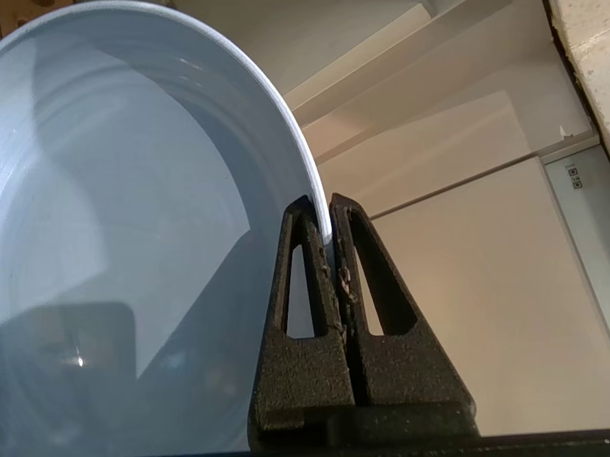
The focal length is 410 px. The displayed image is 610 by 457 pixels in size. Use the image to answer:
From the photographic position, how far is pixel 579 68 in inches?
9.83

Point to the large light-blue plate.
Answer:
(79, 190)

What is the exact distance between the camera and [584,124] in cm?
26.1

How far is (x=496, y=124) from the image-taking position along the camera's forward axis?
0.29 meters

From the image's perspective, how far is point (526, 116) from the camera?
0.28 metres

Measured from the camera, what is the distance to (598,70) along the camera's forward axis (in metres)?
0.24

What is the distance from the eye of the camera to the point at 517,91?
0.932 feet

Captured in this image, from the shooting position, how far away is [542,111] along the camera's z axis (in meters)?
0.28
